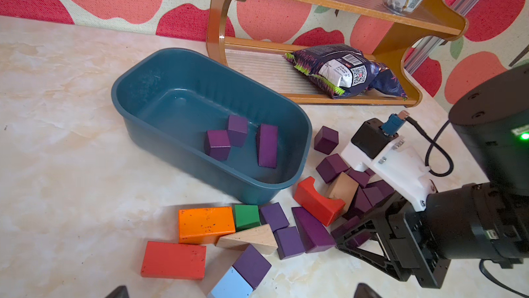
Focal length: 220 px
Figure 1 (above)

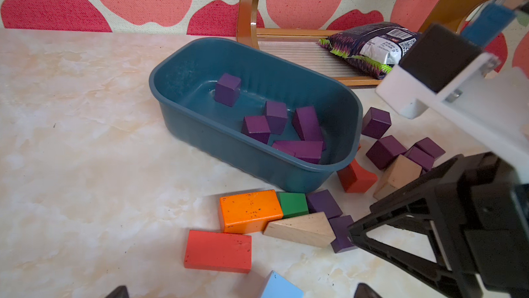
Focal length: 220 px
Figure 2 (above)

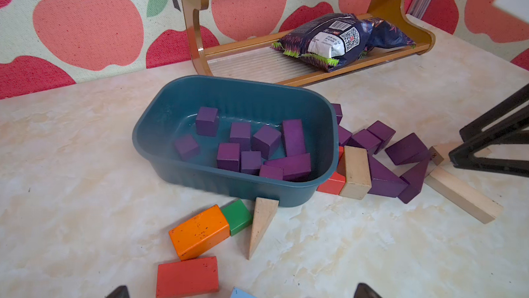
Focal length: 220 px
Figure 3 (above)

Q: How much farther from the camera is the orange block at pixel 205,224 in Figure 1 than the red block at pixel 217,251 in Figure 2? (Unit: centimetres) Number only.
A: 3.2
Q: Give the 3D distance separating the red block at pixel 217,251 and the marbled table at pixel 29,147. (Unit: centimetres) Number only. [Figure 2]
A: 24.5
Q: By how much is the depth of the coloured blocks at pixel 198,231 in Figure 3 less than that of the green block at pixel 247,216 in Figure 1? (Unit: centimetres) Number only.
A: 3.6
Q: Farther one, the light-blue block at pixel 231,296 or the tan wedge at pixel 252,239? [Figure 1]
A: tan wedge
